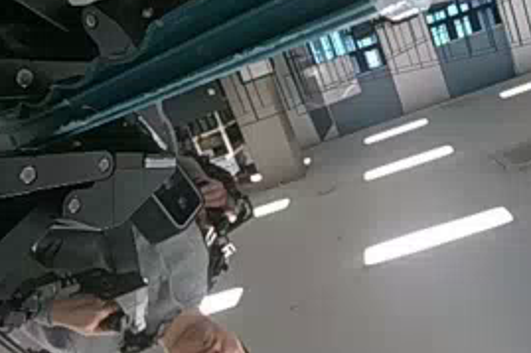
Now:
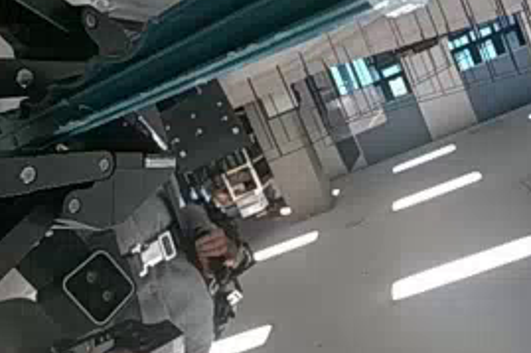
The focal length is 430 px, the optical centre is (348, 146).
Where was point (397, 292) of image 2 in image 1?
[369, 258]
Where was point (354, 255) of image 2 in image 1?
[325, 222]
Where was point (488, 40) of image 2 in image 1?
[465, 16]
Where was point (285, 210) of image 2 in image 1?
[255, 176]
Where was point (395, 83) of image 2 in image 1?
[371, 55]
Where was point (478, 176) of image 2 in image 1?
[450, 150]
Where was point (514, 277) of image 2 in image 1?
[482, 245]
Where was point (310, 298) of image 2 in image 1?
[282, 263]
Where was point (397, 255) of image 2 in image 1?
[369, 223]
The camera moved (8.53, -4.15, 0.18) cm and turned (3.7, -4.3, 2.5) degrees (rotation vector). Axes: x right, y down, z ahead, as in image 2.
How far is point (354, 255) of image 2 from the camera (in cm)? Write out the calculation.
Match in image 1: (325, 222)
Lens distortion: small
With the camera's turn undone = (325, 222) rotated by (-3.7, 4.3, -2.5) degrees = (361, 251)
Parallax in x = 361 − 354 = 7 px, too small to triangulate
Depth ≈ 477.9 cm
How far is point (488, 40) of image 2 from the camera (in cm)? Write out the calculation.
Match in image 1: (465, 16)
Lens distortion: small
With the camera's turn undone = (465, 16) rotated by (-3.7, 4.3, -2.5) degrees = (493, 37)
Parallax in x = 493 − 488 = 5 px, too small to triangulate
Depth ≈ 778.1 cm
